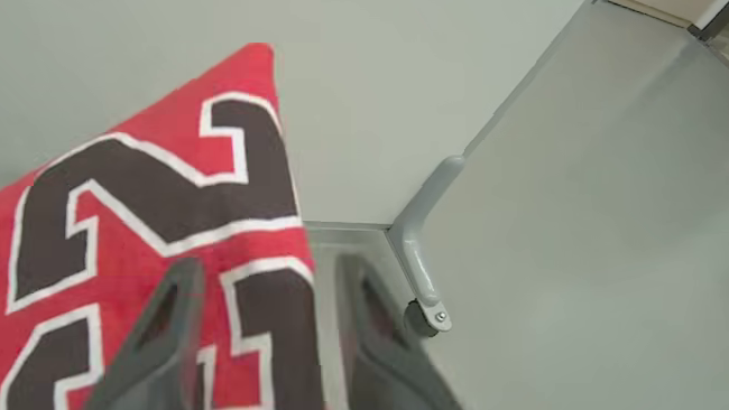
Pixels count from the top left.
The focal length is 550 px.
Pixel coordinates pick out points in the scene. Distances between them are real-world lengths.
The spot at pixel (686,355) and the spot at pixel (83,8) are 1.294 meters apart.
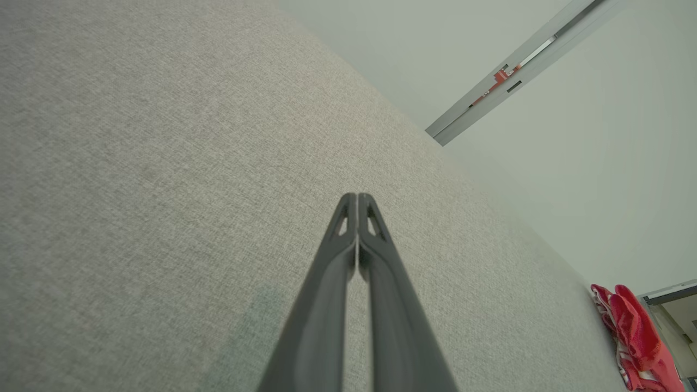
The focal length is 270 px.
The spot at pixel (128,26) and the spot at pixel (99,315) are 0.200 meters apart.
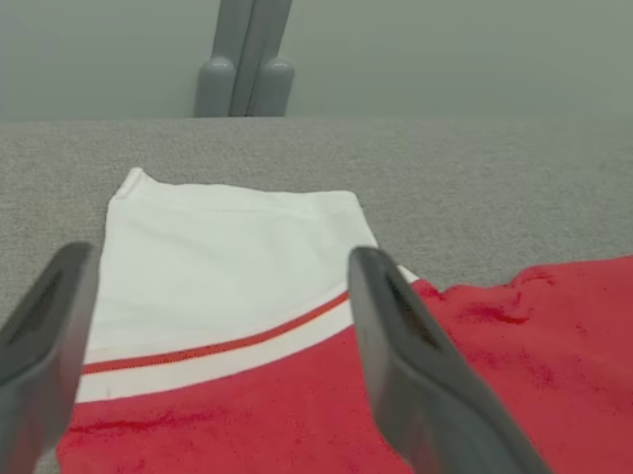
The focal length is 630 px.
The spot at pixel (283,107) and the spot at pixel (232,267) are 0.479 meters apart.
